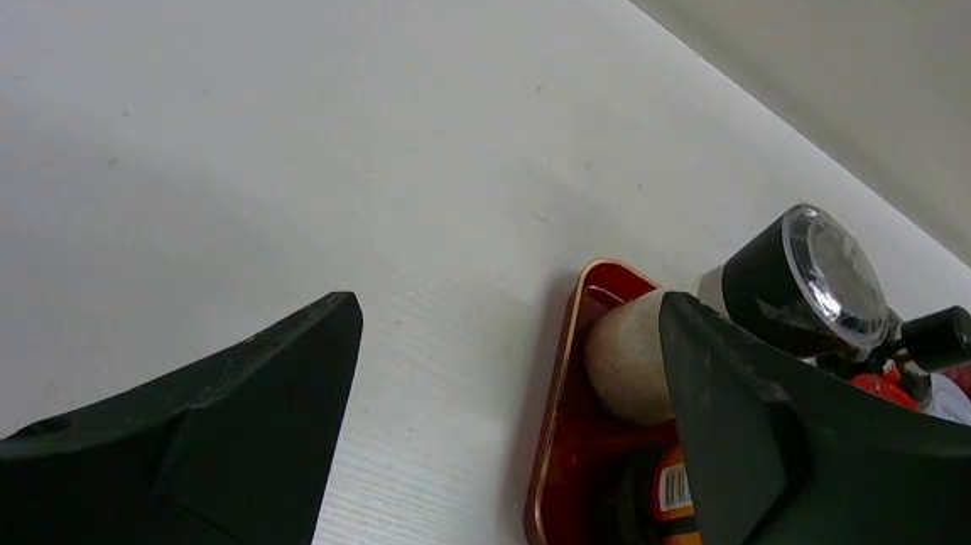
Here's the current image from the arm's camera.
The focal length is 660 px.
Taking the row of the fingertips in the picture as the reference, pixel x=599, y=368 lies below it.
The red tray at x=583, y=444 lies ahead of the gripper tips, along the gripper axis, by 4.1 centimetres.
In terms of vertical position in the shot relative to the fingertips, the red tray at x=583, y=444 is further down.
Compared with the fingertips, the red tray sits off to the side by 3.1 centimetres to the right.
